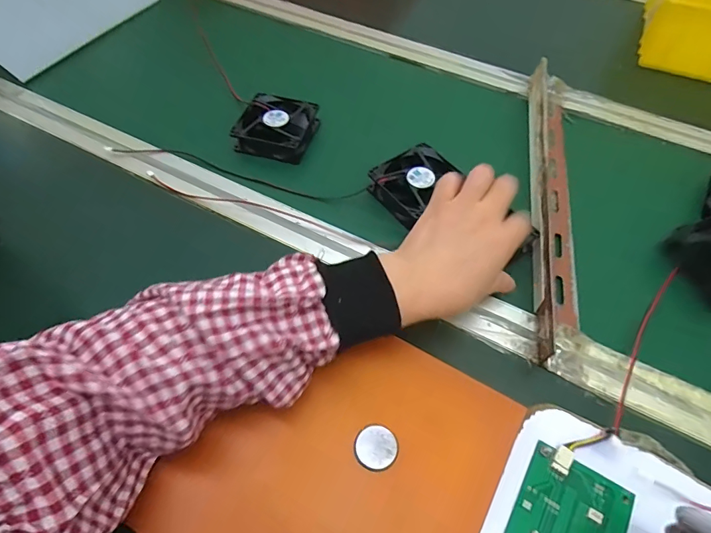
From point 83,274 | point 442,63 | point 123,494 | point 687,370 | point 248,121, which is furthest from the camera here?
point 83,274

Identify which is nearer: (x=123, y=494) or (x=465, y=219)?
(x=123, y=494)

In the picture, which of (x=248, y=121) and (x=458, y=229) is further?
(x=248, y=121)

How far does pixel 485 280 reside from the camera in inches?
12.38

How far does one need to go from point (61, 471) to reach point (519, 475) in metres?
0.268

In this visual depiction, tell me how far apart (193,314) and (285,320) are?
0.055m

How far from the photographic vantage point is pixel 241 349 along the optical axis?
0.252 metres

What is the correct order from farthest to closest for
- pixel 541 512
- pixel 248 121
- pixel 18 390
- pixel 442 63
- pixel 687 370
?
pixel 442 63 → pixel 248 121 → pixel 687 370 → pixel 541 512 → pixel 18 390

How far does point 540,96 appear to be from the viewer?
0.499 m

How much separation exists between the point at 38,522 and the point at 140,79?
71.9 centimetres

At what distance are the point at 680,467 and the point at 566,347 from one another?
0.106 metres

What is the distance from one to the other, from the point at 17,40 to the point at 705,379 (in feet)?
3.464

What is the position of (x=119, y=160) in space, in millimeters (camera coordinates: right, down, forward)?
(-270, -121, 492)

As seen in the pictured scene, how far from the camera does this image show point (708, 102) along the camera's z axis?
2.025 feet

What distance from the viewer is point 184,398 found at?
23.7 cm

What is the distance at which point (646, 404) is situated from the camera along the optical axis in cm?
33.6

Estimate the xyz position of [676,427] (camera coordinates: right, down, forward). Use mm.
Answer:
(247, 124, 331)

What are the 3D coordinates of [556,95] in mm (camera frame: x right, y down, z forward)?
(255, -217, 547)

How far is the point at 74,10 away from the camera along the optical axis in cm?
82.0

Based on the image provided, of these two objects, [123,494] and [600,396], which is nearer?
[123,494]

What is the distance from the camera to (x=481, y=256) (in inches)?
11.98

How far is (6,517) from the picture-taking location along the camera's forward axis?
17.9cm

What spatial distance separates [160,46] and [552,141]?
62.8 centimetres
